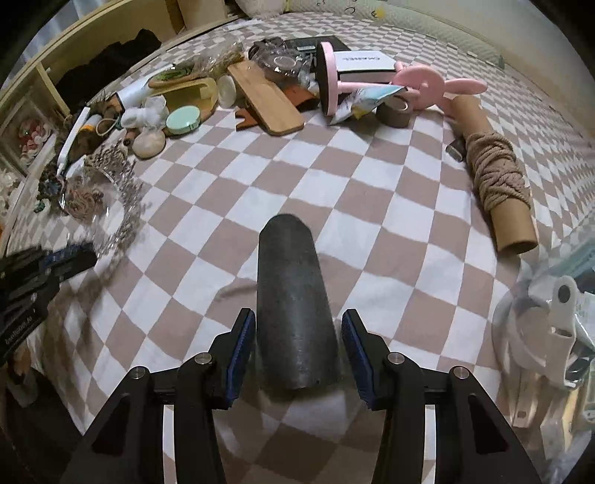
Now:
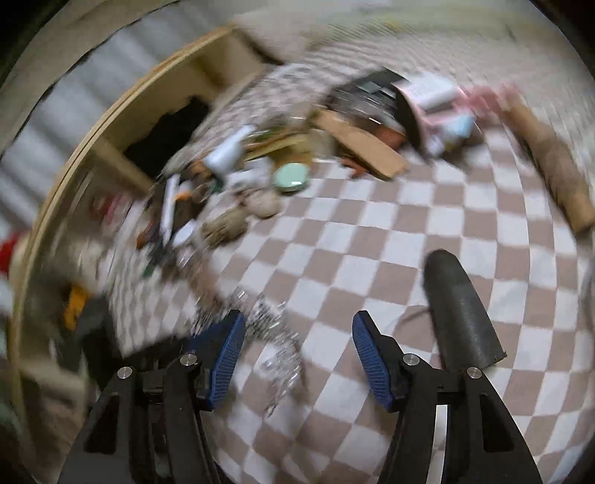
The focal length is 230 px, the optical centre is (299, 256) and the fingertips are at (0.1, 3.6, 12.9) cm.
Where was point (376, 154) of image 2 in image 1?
[271, 107]
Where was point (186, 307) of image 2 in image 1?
[56, 243]
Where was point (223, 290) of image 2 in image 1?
[87, 229]
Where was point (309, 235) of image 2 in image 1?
[172, 180]
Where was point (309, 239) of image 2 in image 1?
[169, 184]
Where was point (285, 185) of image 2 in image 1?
[171, 127]
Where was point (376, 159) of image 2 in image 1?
[268, 111]
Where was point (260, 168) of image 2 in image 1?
[156, 106]
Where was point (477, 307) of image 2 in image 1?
[314, 302]
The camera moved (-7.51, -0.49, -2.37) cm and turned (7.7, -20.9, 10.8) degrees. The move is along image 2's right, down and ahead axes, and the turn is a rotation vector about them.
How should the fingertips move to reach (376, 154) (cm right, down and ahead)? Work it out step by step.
Same point in image 1: (271, 107)
Lens distortion: too large to triangulate
Estimated depth ≈ 27.1 cm
Right of the camera ≈ 10.1 cm
Down from the camera ≈ -13.5 cm
From the fingertips = (right, down, depth) - fingertips = (10.1, -13.5, 27.1) - (0.1, 3.6, 12.9) = (10.0, -17.1, 14.2) cm
Between the fingers? no
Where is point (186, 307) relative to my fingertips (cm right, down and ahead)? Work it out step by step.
Same point in image 1: (56, 243)
Lens distortion: too large to triangulate
Estimated depth ≈ 30.5 cm
Right of the camera ≈ -16.8 cm
Down from the camera ≈ 7.6 cm
From the fingertips = (right, down, depth) - fingertips = (-16.8, 7.6, 30.5) - (0.1, 3.6, 12.9) = (-16.9, 4.0, 17.6) cm
Between the fingers? no
